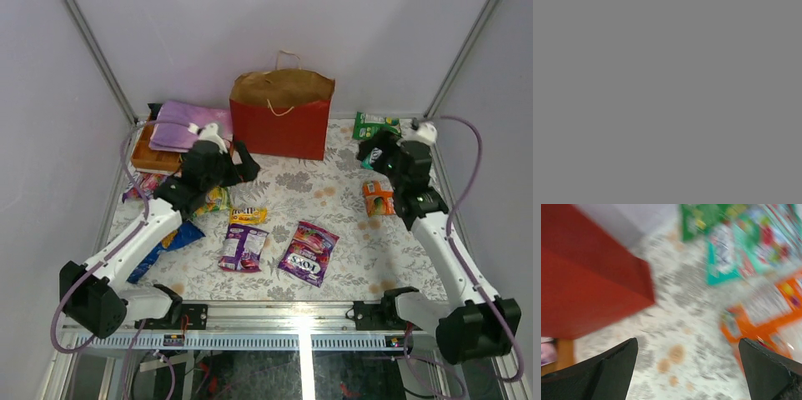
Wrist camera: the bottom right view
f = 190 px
fingertip plane to the orange pack near (791, 314):
9.8 cm
left or right the orange pack near (791, 314):
right
